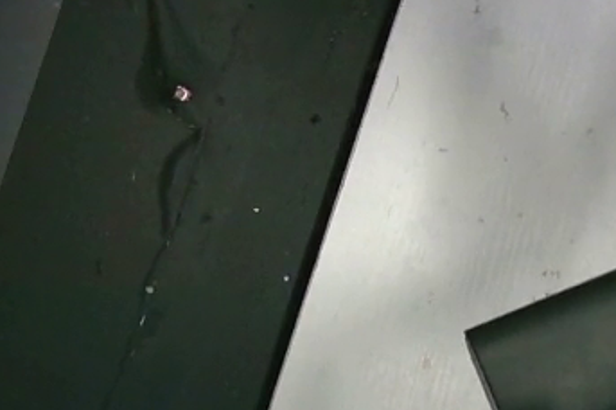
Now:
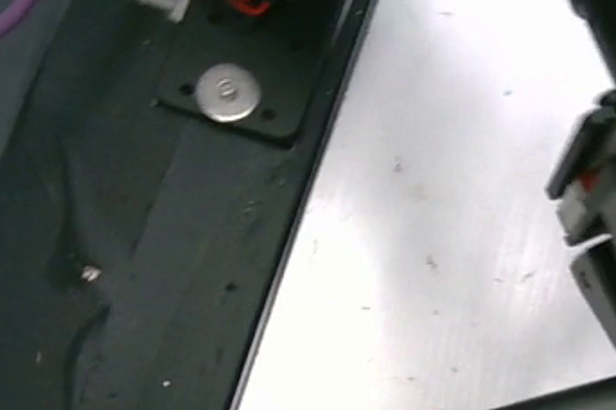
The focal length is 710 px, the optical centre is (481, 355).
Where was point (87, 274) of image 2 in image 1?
[178, 94]
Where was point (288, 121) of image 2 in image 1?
out of view
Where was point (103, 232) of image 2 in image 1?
[189, 51]
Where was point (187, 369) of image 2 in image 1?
[277, 197]
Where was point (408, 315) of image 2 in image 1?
[481, 160]
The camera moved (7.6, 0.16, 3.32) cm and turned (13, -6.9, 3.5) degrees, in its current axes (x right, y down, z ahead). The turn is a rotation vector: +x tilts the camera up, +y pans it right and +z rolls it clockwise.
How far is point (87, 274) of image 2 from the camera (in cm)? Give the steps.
In image 1: (178, 94)
Lens distortion: small
Without the rotation = (178, 94) rotated by (-13, 6.9, -3.5) degrees = (278, 287)
Disparity in x = 278 − 87 = 191 px
Pixels from centre = 278 − 481 = -203 px
Depth = (focal length × move right − pixels from centre × move ahead) ÷ disparity = (710 × 7.6 − (-203) × 3.32) ÷ 191 = (5396 − (-673.96)) ÷ 191 = 6069.96 ÷ 191 = 31.8 cm
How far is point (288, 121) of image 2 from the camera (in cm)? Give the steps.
In image 1: out of view, so can't triangulate
Depth by eye ≈ 34.2 cm
